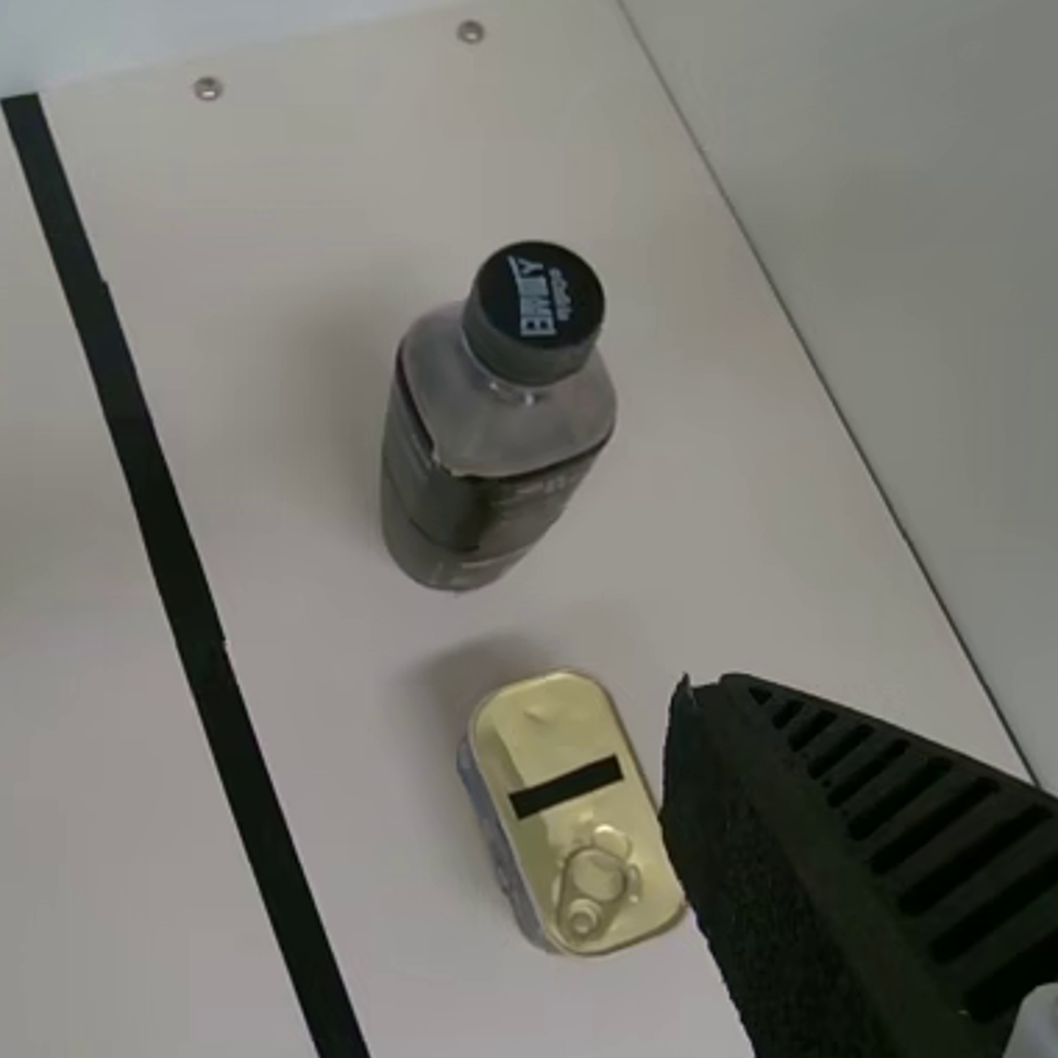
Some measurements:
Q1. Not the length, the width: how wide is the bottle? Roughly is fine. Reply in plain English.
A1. Probably around 7 centimetres.

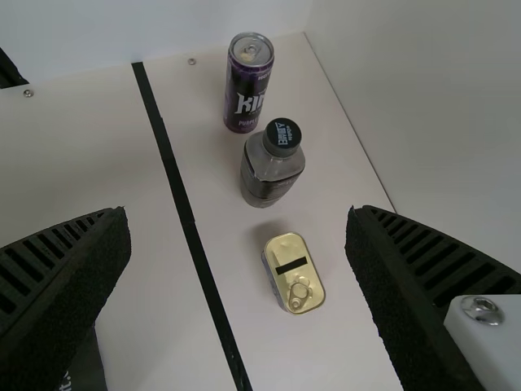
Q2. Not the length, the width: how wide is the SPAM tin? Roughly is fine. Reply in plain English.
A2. Probably around 6 centimetres.

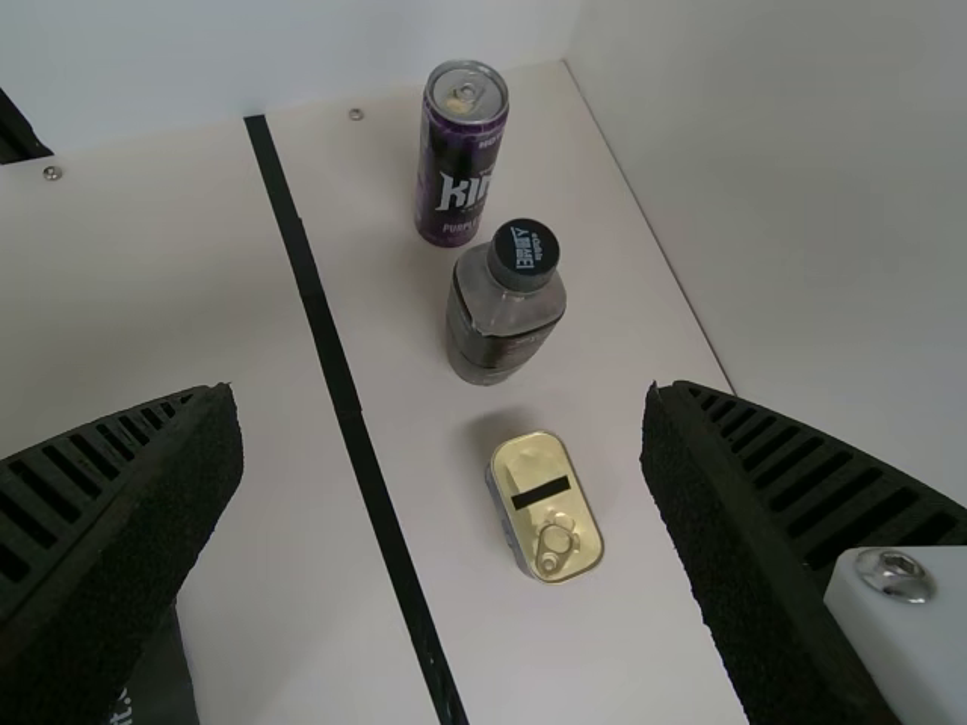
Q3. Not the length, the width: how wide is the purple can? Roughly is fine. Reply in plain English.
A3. Probably around 5 centimetres.

